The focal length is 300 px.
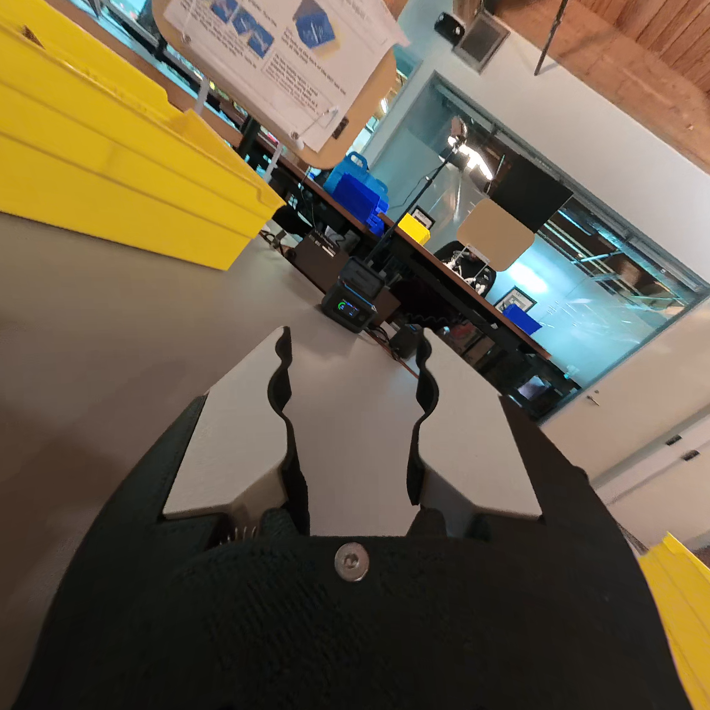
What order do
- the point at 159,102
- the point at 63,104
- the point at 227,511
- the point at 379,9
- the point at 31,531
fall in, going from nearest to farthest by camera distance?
the point at 227,511 < the point at 31,531 < the point at 63,104 < the point at 159,102 < the point at 379,9

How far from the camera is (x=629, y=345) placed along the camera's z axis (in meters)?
3.370

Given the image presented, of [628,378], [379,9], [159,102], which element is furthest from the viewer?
[628,378]

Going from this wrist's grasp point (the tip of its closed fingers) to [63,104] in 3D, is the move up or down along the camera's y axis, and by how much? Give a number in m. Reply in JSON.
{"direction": "up", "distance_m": 0.129}

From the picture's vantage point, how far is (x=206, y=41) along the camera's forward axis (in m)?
0.460

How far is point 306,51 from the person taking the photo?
48.1cm

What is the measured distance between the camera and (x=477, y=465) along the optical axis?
0.071 meters

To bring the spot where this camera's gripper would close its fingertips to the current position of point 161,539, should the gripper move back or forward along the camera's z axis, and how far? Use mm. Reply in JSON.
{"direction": "back", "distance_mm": 96}

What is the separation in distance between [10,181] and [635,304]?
4.548 metres

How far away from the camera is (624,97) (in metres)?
2.834

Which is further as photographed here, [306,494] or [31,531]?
[306,494]

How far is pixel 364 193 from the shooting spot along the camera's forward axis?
69.32 inches

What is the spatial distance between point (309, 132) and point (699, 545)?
18.668ft

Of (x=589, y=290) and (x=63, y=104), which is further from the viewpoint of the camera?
(x=589, y=290)

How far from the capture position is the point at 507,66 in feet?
10.169

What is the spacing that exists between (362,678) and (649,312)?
4.578 metres

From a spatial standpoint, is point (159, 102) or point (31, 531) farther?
point (159, 102)

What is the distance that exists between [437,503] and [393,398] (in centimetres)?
31.7

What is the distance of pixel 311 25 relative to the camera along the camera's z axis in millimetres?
472

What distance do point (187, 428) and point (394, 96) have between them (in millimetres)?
4723

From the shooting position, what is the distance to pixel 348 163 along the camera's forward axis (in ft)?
6.558

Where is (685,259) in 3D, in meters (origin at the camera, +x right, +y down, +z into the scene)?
(3.344, -0.968, 3.015)

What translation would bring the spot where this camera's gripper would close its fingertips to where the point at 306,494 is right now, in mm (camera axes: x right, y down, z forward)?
(-30, 99, 31)

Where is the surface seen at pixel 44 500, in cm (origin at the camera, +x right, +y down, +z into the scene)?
(-11.2, 5.3, 10.8)

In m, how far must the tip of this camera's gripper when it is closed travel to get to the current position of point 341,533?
0.124

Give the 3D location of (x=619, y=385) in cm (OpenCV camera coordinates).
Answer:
(305.7, 35.3, 344.2)

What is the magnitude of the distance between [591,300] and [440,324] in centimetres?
276.6
